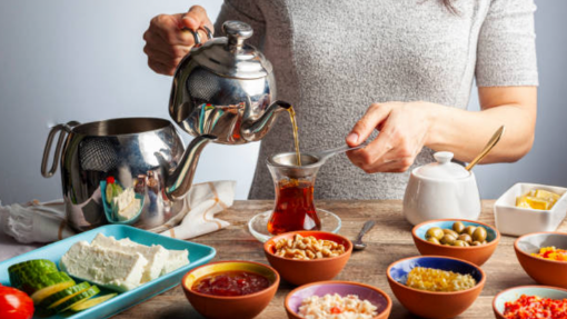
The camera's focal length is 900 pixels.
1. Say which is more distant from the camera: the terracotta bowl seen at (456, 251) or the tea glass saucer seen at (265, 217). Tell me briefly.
The tea glass saucer sits farther back.
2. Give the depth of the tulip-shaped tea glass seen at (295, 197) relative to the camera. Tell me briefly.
108.8 centimetres from the camera.
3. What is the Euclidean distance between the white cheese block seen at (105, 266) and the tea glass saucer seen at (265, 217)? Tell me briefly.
Around 26.4 centimetres, point to point.
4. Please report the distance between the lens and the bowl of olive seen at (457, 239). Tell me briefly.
Estimated at 103.4 centimetres.
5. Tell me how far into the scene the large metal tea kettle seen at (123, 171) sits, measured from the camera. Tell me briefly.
Estimated at 109.2 centimetres.
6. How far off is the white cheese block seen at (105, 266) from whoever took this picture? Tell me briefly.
Close to 97.5 centimetres.
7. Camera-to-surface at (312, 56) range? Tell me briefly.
Estimated at 136.4 centimetres.
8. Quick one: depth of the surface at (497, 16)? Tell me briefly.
That's 133.4 centimetres.
